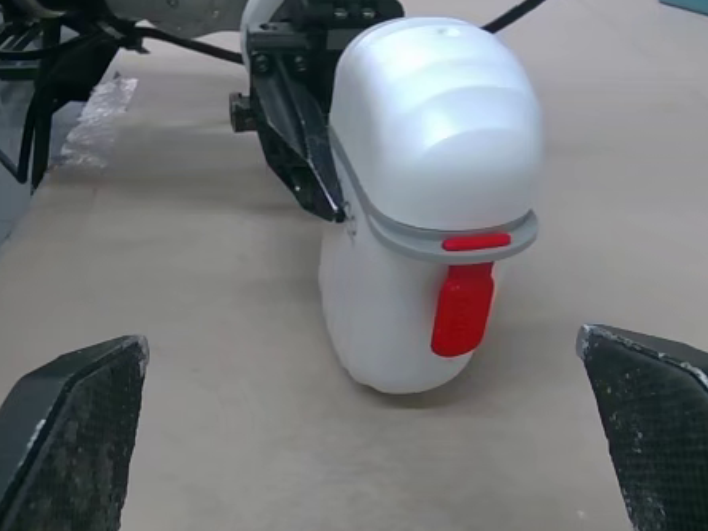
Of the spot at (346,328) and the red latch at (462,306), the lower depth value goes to the red latch at (462,306).
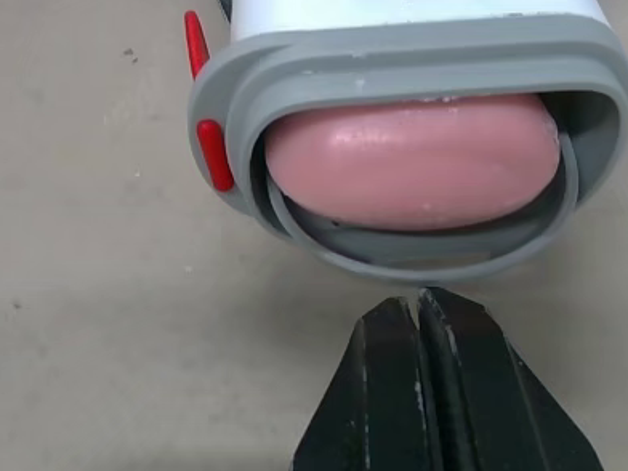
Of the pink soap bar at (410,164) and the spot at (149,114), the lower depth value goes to the pink soap bar at (410,164).
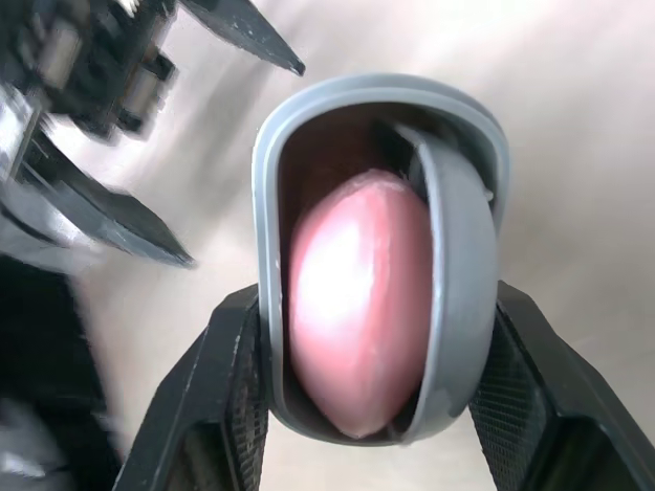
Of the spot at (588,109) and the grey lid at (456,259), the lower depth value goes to the grey lid at (456,259).
